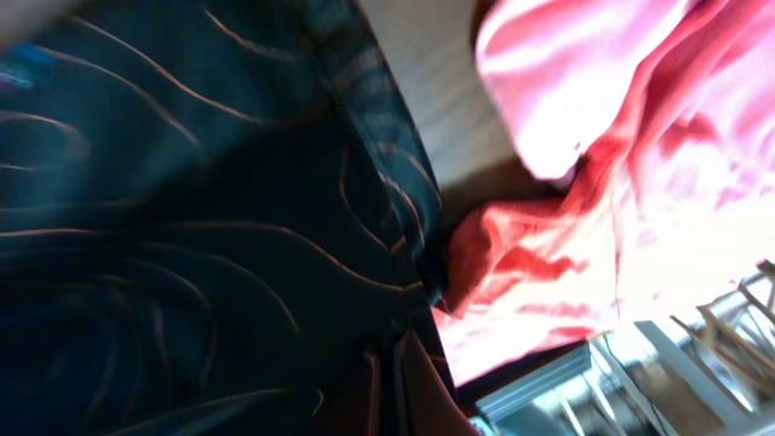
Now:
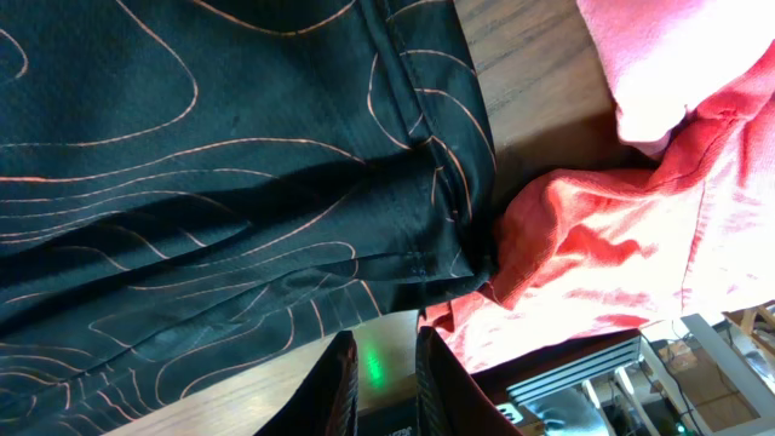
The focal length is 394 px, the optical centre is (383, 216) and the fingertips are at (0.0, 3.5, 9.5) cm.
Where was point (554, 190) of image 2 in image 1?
[488, 220]
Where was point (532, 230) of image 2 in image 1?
[472, 253]
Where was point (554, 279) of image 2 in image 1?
[502, 295]
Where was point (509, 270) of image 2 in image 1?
[456, 287]
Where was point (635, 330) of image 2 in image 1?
[583, 339]
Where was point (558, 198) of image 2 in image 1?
[493, 225]
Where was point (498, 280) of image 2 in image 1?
[448, 295]
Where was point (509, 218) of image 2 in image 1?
[454, 244]
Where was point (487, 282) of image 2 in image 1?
[440, 298]
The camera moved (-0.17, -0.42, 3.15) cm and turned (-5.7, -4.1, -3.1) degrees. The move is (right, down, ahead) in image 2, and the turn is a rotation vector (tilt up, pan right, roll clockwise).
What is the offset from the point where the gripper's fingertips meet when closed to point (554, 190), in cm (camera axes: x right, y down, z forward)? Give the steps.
In image 1: (488, 220)
Lens distortion: small
With the camera's turn undone = (488, 220) rotated by (5.7, 4.1, 3.1) degrees = (520, 187)
Shift in x = 520 - 554 = -34 px
Pixels from centre = 520 - 383 = 137 px
Depth = (focal length * move right - pixels from centre * move ahead) / shift = (394 * (-0.17) - 137 * 3.15) / (-34) = (-66.98 - 431.55) / (-34) = -498.53 / (-34) = 14.7 cm
Right of the camera = (x - centre x) * depth / focal length = (554 - 383) * 14.7 / 394 = 6.4 cm
Down from the camera = (y - centre y) * depth / focal length = (190 - 216) * 14.7 / 394 = -1.0 cm
Offset = (right, down, depth) - fingertips = (6.4, -1.0, 14.7) - (0.0, 3.5, 9.5) = (6.4, -4.5, 5.2) cm
Between the fingers? no
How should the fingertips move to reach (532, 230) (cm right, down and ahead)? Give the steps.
In image 1: (472, 253)
Lens distortion: small
With the camera's turn undone = (472, 253) rotated by (5.7, 4.1, 3.1) degrees = (501, 220)
Shift in x = 501 - 532 = -31 px
Pixels from centre = 501 - 383 = 118 px
Depth = (focal length * move right - pixels from centre * move ahead) / shift = (394 * (-0.17) - 118 * 3.15) / (-31) = (-66.98 - 371.7) / (-31) = -438.68 / (-31) = 14.2 cm
Right of the camera = (x - centre x) * depth / focal length = (532 - 383) * 14.2 / 394 = 5.4 cm
Down from the camera = (y - centre y) * depth / focal length = (230 - 216) * 14.2 / 394 = 0.5 cm
Offset = (right, down, depth) - fingertips = (5.4, 0.5, 14.2) - (0.0, 3.5, 9.5) = (5.4, -3.0, 4.7) cm
Between the fingers? no
